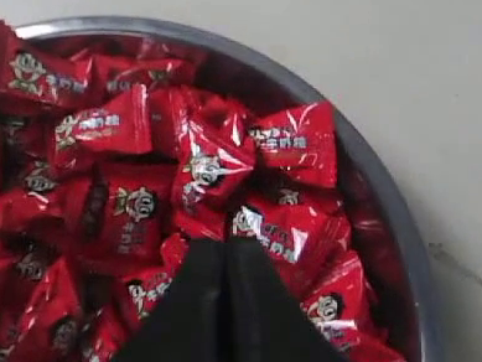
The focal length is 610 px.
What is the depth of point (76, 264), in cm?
21.9
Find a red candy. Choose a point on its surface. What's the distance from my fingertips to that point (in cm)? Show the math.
Where the fingertips would meet: at (225, 280), depth ≈ 12.0 cm
Red candy: at (295, 138), depth ≈ 21.2 cm
Ahead = object depth − fingertip depth = 21.2 − 12.0 = 9.2 cm
Right of the fingertips ≈ 2.4 cm
Down from the fingertips ≈ -2.5 cm
Total distance = √(ahead² + right² + down²) = √(9.2² + 2.4² + (-2.5)²) = 9.8 cm
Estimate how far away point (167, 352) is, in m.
0.076
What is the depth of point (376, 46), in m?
0.269
